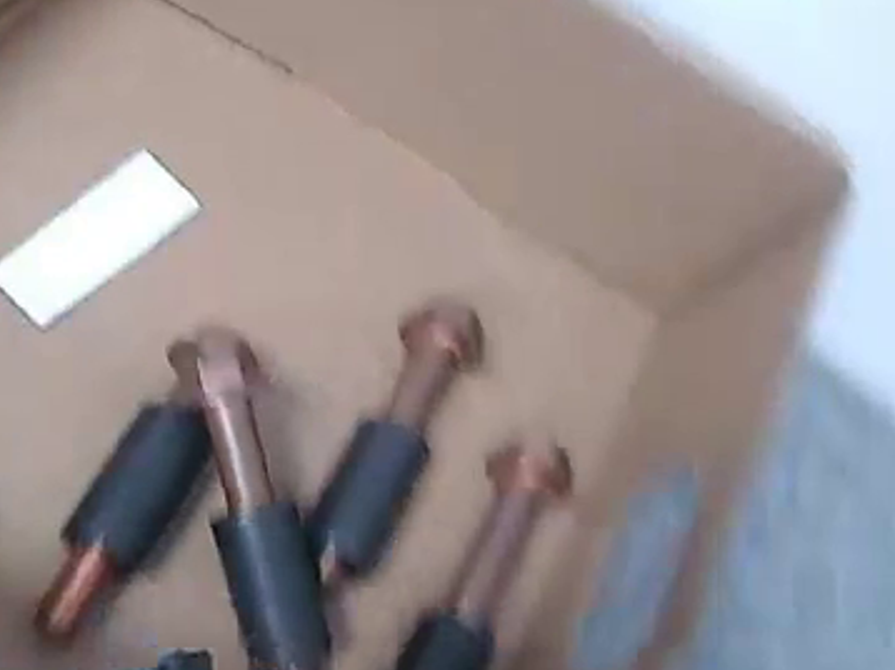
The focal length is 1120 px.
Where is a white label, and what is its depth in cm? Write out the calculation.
Pixel: (136, 206)
Edges: (67, 205), (120, 272)
Span in pixels = √((120 - 67)² + (272 - 205)²) = 85 px
Real span ≈ 1.9 cm
Distance = focal length × real span / span in pixels = 1120 × 1.9 / 85 = 25.0 cm
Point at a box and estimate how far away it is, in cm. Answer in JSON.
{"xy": [403, 113], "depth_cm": 27.5}
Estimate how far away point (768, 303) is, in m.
0.238
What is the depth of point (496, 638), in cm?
25.0
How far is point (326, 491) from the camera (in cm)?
24.2
